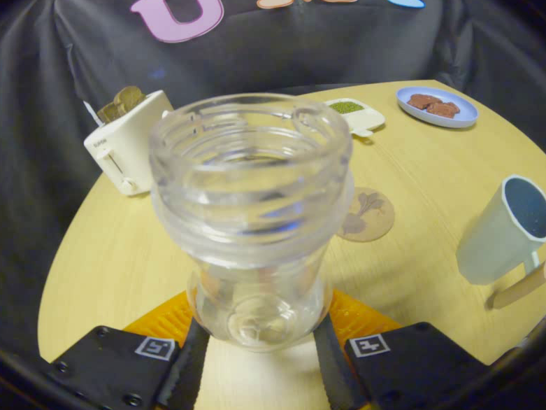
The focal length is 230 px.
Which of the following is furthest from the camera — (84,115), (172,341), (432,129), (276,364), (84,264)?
(84,115)

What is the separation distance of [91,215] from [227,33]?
667 mm

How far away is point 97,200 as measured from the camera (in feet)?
1.37

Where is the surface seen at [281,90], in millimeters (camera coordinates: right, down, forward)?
(30, -416, 646)

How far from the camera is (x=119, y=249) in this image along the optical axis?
0.30 meters

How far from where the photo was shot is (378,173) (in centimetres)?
29.9

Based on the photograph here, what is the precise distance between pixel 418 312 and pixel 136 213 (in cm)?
43.0

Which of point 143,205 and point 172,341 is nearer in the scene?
point 172,341

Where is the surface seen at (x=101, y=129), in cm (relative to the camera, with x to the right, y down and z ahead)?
(-30.1, -15.0, 29.7)

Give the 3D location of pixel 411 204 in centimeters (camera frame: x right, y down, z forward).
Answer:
(17.5, 0.1, 25.2)

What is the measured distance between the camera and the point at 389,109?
0.41 metres

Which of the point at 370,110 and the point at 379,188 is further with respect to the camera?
the point at 370,110

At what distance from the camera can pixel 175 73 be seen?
1.812 ft

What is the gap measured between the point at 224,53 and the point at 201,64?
0.08 meters

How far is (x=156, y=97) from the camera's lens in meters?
0.35

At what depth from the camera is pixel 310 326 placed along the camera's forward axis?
0.10 metres

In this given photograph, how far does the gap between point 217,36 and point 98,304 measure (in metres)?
0.79

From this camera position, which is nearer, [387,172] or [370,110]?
[387,172]

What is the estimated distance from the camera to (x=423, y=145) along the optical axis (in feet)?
1.05

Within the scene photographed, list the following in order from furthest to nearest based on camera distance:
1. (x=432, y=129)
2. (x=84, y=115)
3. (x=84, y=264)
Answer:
(x=84, y=115) > (x=432, y=129) > (x=84, y=264)

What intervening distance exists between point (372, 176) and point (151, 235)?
1.102ft

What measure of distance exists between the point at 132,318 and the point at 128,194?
0.27 meters

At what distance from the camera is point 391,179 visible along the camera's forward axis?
0.942 ft
